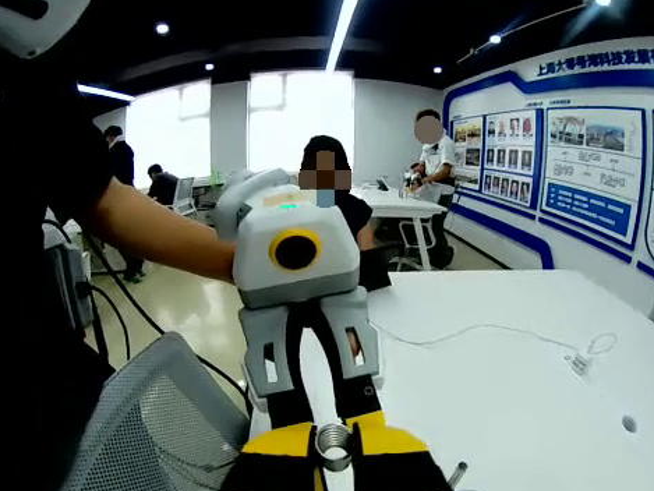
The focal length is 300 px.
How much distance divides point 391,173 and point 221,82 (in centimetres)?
321.8

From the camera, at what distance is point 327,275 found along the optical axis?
0.174 meters

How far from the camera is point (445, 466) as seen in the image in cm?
25.2

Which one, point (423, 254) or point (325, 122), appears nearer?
point (423, 254)

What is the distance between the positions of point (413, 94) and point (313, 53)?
1.751m

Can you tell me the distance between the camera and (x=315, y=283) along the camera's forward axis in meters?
0.176

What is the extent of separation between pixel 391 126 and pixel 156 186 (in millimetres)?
3560

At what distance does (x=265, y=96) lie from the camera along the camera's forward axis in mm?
4256

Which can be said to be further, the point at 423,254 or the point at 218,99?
the point at 218,99

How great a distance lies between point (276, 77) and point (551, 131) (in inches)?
154.98

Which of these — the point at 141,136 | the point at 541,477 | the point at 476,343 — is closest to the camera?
the point at 541,477

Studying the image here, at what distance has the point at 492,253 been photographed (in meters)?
3.259

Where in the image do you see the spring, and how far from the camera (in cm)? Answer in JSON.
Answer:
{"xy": [333, 445], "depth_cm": 9.8}

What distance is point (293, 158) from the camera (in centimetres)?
453.4

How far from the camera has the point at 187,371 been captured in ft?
0.948

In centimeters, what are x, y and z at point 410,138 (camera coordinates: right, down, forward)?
(134.6, -179.0, 449.8)

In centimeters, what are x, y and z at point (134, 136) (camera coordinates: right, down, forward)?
(-337.9, -205.8, 415.0)

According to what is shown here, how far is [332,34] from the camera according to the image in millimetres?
2841
